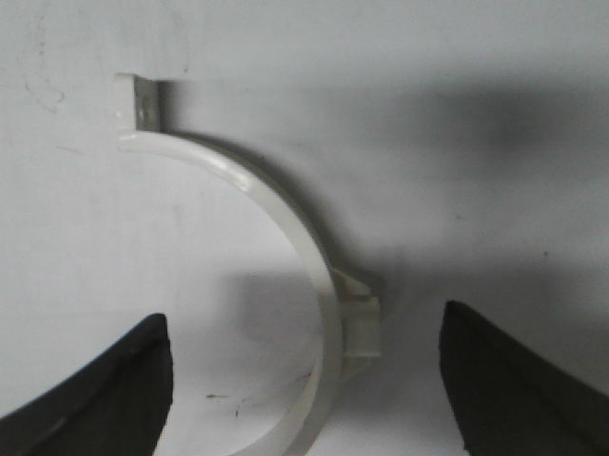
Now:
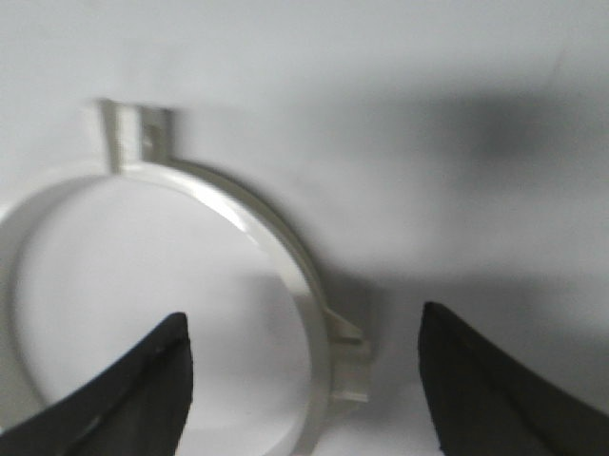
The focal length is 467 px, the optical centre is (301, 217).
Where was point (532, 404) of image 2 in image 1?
on the gripper
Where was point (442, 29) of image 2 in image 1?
out of view
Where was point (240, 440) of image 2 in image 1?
out of view
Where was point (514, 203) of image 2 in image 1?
out of view
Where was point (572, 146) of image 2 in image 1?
out of view
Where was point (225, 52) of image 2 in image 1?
out of view
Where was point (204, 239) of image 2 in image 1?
out of view
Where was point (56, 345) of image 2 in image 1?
out of view
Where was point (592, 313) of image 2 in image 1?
out of view
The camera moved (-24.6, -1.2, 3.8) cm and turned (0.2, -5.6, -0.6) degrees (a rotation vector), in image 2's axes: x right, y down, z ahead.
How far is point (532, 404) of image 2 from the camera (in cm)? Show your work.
Match in image 1: it moves with the camera, so can't triangulate
Depth by eye ≈ 7.2 cm
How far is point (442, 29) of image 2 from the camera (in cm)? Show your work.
Match in image 1: out of view, so can't triangulate
Depth by eye ≈ 13.2 cm
